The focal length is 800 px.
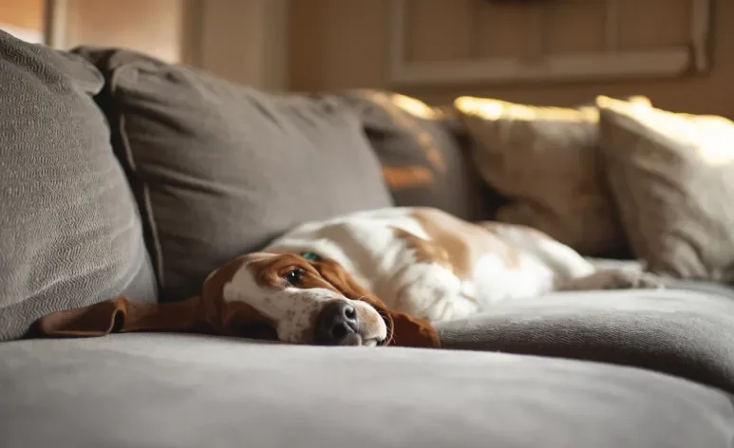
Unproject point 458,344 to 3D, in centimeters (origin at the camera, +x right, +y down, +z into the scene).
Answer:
(14, 18, 119)

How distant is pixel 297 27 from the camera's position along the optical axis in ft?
12.4

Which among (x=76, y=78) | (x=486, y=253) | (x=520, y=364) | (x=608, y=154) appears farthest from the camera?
(x=608, y=154)

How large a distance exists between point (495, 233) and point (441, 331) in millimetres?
811

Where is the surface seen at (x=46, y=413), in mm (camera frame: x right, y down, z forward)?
(-294, 174, 732)

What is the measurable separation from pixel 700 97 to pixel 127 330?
8.10 feet

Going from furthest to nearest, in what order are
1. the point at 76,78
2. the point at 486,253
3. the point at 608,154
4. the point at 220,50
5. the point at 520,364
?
the point at 220,50 > the point at 608,154 > the point at 486,253 > the point at 76,78 > the point at 520,364

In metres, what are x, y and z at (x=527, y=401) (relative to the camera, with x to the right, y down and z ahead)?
(0.15, 0.16, 0.72)

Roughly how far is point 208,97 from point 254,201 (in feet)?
0.76

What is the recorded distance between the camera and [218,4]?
347cm

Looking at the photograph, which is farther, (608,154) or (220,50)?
(220,50)

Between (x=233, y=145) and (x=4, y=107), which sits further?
(x=233, y=145)

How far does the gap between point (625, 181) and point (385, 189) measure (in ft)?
2.14

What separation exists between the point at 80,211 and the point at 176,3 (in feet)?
7.76

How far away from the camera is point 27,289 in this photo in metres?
1.07

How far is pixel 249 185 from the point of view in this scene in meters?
1.55

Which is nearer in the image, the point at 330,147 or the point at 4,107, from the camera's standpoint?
the point at 4,107

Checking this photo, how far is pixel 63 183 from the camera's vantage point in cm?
113

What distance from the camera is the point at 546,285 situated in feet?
6.35

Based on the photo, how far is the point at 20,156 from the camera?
3.55 ft

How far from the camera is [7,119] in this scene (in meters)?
1.08

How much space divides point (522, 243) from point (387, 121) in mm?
559

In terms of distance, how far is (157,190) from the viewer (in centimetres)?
145
